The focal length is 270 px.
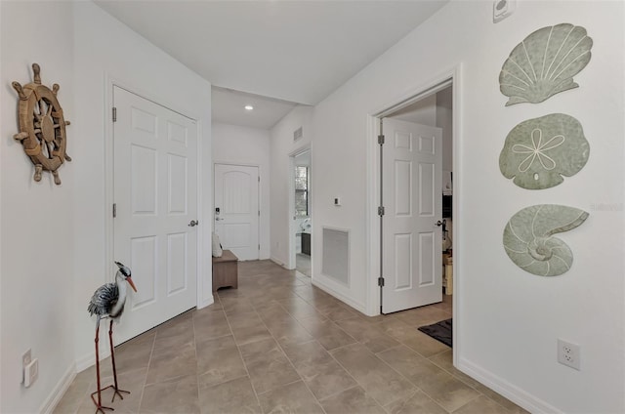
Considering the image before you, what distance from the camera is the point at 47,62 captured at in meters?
1.55

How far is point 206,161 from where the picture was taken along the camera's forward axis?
10.1ft

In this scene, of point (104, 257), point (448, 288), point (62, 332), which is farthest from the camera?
point (448, 288)

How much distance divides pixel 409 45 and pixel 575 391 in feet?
8.06

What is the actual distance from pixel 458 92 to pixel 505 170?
0.63m

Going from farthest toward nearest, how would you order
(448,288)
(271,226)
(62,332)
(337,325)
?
(271,226) > (448,288) > (337,325) > (62,332)

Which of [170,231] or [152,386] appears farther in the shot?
[170,231]

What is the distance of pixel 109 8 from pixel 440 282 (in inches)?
155

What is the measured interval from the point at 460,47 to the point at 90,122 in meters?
2.64

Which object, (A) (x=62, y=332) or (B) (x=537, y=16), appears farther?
(A) (x=62, y=332)

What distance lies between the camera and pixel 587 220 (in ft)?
4.12

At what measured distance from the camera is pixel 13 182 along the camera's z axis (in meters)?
1.24

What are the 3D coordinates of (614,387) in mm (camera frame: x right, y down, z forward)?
(1325, 790, 1191)

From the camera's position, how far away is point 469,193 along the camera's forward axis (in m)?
1.77

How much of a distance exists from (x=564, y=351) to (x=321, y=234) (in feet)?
8.60

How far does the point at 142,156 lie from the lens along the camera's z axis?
2365mm

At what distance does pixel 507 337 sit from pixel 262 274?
344cm

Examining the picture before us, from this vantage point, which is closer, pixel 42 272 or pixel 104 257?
pixel 42 272

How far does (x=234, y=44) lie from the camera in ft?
7.89

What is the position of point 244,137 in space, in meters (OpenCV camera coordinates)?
(-1.34, -1.38, 5.38)

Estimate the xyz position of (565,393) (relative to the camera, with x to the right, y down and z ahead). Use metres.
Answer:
(1.24, 0.92, 1.33)

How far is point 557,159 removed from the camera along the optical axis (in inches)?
53.1

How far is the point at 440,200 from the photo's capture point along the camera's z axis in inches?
120
